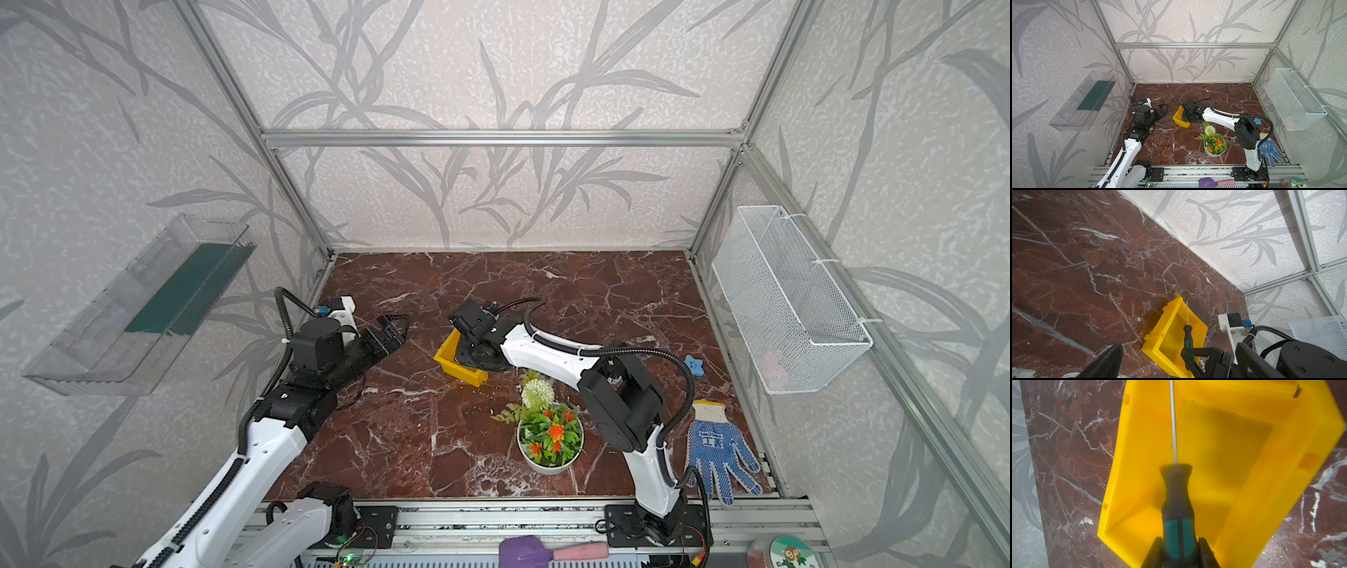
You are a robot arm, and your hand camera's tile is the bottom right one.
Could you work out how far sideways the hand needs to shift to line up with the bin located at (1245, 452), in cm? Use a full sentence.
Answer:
The left/right displacement of the bin located at (1245, 452) relative to the tool tip is 7.4 centimeters to the right.
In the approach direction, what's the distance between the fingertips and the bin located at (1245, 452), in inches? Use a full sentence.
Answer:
The forward offset of the bin located at (1245, 452) from the gripper's fingertips along the gripper's pointing direction is 2.6 inches.
